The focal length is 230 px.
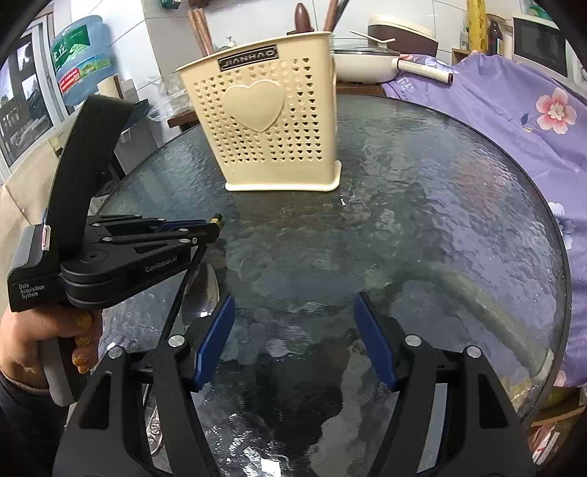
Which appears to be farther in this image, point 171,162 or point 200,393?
point 171,162

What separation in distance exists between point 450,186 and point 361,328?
0.214m

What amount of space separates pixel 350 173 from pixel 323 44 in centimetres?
15.4

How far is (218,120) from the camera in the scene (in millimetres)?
192

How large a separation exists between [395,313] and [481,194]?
19.7cm

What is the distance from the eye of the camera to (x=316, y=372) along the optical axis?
0.120m

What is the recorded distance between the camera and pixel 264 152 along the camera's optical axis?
21.1cm

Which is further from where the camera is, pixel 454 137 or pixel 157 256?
pixel 454 137

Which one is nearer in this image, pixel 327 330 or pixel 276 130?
pixel 327 330

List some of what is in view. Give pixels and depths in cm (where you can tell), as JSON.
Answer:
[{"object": "cloth", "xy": [514, 121]}, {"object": "cream utensil holder", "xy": [271, 121], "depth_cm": 18.1}]

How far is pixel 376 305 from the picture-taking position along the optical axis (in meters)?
0.143

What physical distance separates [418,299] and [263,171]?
0.620ft

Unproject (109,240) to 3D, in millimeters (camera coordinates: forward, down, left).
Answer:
(100, 2, 107)

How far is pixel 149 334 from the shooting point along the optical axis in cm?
14.8

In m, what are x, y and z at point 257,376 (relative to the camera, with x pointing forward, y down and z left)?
(0.123, 0.089, 0.023)

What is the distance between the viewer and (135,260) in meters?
0.092

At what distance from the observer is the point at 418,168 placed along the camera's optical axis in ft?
0.792

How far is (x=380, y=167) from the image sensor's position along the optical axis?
252 mm
